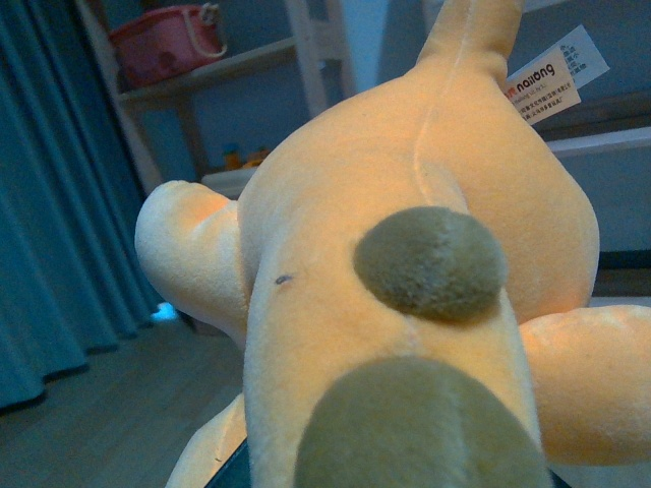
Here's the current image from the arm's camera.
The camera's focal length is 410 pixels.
How far is point (x=453, y=241) located from the orange-yellow plush animal seen at (x=407, y=255)? A rough figure will do. Reply in plain English.
=> ~7mm
Depth to point (x=348, y=267), please. A rough figure will do. Reply in plain English.
=> Its depth is about 66mm.
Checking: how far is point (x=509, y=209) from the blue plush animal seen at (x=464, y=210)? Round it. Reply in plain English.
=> I can't find the blue plush animal in this picture.
